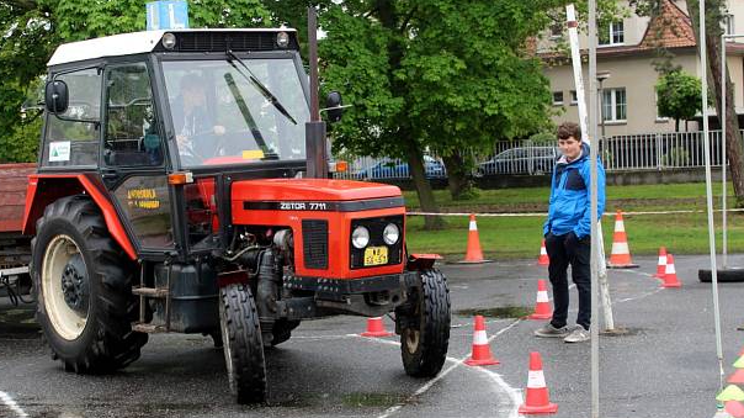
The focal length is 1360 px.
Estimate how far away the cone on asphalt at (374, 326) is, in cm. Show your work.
Endpoints: (361, 333), (390, 333)
True size: about 29.2 cm
Size in the image = 390 - 361 = 29 px
Depth = focal length * true size / size in the image = 1360 * 29.2 / 29 = 1369.4 cm
